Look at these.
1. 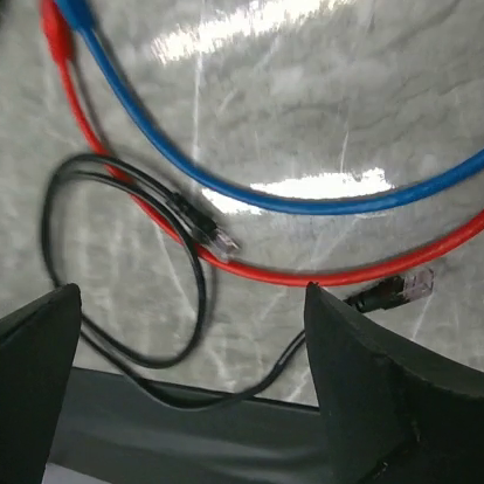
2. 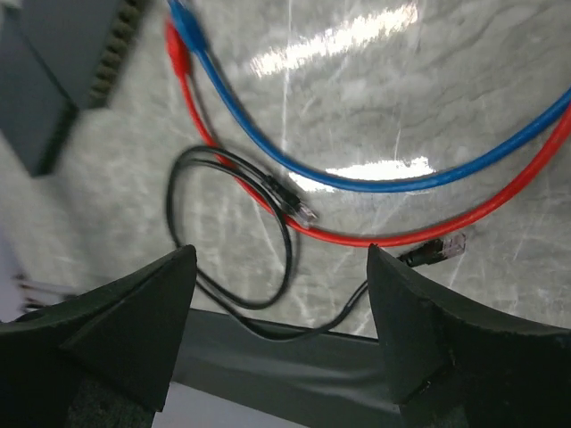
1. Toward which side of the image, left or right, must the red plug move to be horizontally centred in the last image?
Right.
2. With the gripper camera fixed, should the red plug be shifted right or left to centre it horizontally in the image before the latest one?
Right.
